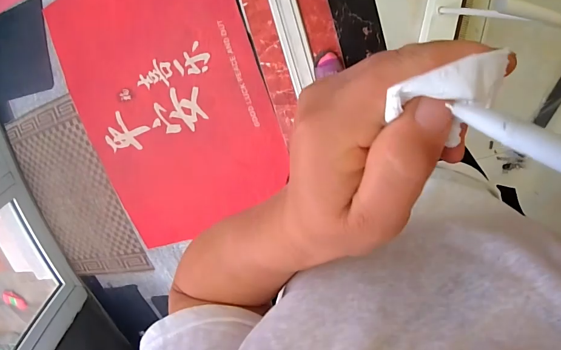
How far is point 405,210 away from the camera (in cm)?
12.3

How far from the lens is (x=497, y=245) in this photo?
0.756 ft

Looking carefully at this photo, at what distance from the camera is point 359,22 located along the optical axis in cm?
110.9

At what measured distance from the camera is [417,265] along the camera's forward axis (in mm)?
242

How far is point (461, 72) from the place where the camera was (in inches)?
3.81

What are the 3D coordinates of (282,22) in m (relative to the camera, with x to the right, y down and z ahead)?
(-0.003, -0.490, 1.130)

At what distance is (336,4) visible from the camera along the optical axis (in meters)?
1.087

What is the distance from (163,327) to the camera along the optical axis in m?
0.272

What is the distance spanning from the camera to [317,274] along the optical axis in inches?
10.02

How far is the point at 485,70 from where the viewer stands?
9.8 cm
